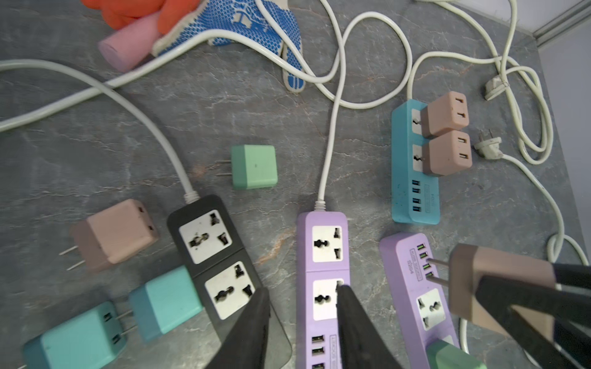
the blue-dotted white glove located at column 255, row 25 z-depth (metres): 0.255
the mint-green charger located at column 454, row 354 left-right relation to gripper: right
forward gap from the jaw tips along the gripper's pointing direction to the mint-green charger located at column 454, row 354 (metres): 0.049
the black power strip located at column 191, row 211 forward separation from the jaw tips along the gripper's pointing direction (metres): 0.095
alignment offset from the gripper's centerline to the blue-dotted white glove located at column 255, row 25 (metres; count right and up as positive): (-0.050, 0.134)
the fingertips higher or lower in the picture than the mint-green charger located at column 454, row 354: higher
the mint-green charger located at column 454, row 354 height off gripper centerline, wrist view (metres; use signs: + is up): -0.150
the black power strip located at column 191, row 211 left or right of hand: left
